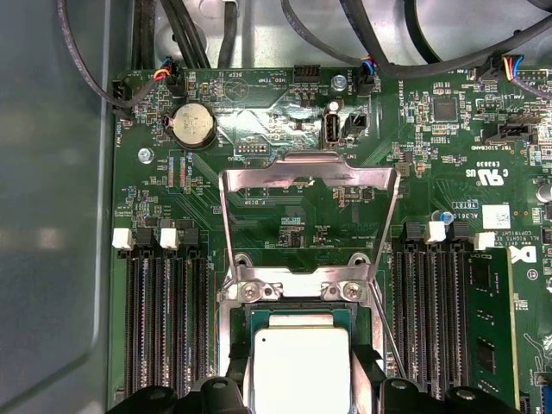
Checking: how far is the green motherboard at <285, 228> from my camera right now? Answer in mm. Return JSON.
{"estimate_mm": 163}
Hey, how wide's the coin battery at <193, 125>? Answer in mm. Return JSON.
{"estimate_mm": 22}
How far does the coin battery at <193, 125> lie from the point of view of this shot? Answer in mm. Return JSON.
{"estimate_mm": 161}
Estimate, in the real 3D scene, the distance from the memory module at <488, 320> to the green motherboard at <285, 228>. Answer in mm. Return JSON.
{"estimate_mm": 94}
